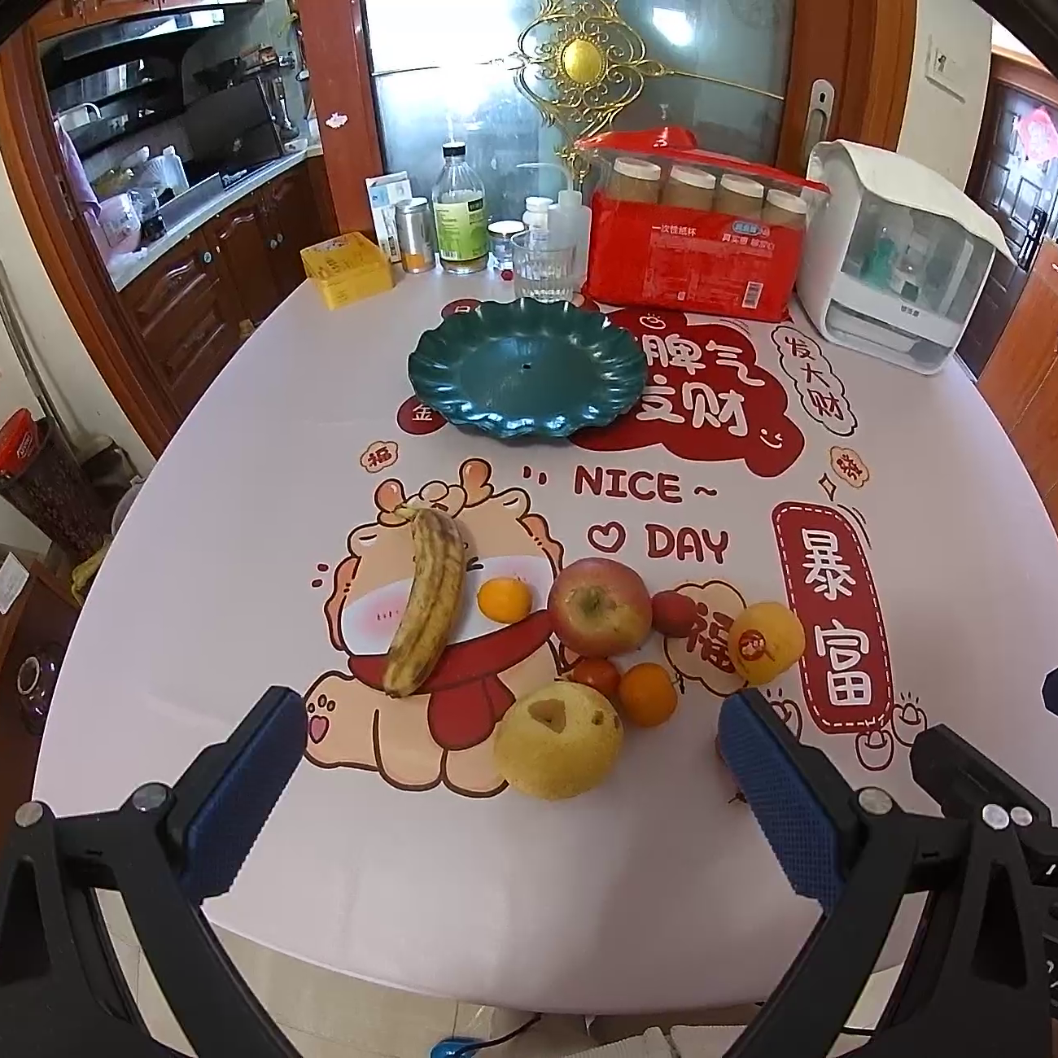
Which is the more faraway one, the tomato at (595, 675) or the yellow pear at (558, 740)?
The tomato, I'd say.
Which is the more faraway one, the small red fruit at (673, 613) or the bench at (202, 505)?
The bench, I'd say.
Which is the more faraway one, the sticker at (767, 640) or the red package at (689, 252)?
The red package, I'd say.
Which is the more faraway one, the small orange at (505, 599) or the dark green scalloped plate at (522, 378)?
The dark green scalloped plate, I'd say.
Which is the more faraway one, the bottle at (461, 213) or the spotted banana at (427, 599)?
The bottle, I'd say.
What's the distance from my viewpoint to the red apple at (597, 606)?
Close to 29.7 centimeters.
